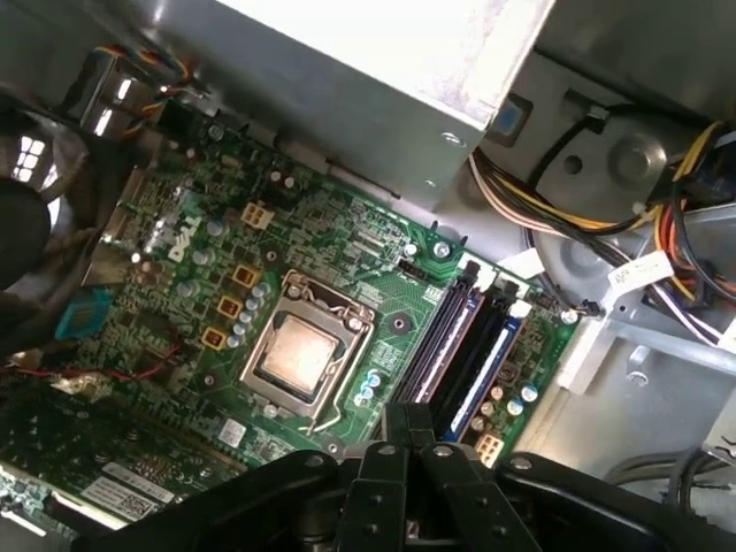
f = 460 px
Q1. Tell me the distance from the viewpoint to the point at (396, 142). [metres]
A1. Its depth is about 0.133 m.

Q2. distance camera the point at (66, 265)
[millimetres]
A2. The point at (66, 265) sits about 183 mm away.

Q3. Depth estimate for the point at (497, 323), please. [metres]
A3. The depth is 0.214 m.

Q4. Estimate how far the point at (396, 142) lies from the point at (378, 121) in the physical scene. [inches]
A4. Somewhere around 0.6 in.

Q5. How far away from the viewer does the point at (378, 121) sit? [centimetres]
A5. It's 12.0 cm away.

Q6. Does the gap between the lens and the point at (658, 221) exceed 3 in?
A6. yes

